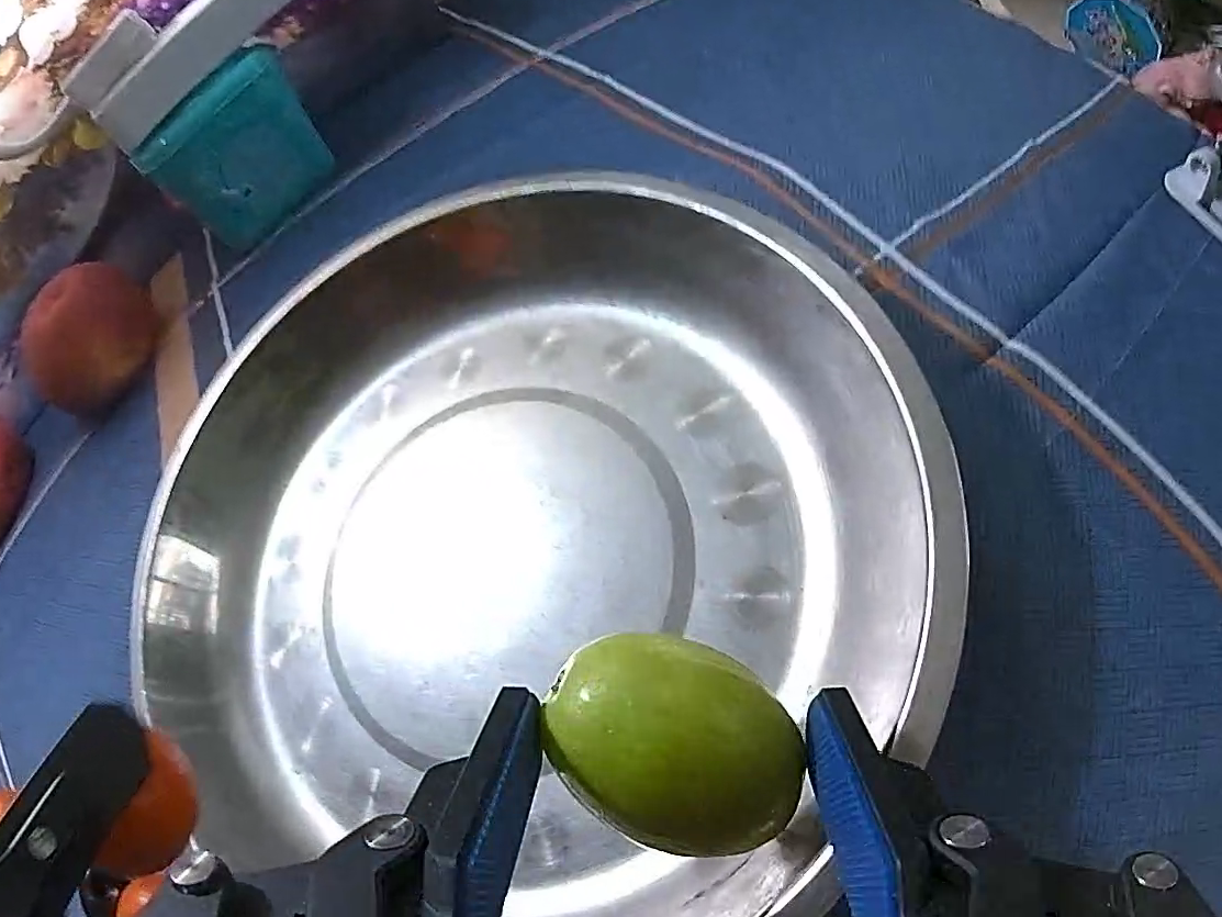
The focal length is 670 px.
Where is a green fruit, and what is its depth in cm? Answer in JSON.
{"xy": [661, 730], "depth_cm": 10.7}
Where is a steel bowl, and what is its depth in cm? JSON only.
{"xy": [539, 418], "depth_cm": 19.7}
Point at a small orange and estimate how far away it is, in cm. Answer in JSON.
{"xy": [155, 825], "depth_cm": 9.8}
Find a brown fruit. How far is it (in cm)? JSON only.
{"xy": [100, 359], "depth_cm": 22.8}
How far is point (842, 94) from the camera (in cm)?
22.7
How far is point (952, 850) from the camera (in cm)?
7.1
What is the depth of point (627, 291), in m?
0.20
